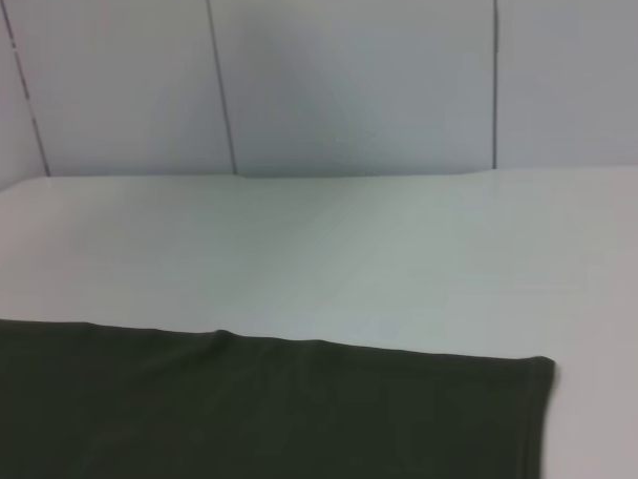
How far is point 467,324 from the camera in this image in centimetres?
51.0

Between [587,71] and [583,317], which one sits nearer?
[583,317]

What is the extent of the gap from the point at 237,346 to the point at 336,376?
0.320ft

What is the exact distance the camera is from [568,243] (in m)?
0.634

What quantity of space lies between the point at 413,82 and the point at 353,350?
45.9 cm

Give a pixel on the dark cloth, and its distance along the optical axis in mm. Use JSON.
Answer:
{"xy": [242, 407], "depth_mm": 440}

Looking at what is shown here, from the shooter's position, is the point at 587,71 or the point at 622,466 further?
the point at 587,71

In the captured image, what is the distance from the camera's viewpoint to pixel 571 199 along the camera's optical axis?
74.1 cm

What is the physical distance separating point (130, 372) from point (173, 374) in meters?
0.037

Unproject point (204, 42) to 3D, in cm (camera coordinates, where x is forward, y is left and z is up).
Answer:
(92.3, 16.6, 28.4)

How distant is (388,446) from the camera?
38.6cm

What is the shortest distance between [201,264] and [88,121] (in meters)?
0.511

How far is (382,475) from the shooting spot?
365mm

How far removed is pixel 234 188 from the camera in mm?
939

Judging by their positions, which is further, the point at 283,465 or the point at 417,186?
the point at 417,186

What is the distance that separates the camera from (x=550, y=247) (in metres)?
0.631

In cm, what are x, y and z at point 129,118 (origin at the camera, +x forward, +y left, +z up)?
(103.4, 30.6, 19.6)

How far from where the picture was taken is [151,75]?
0.982 m
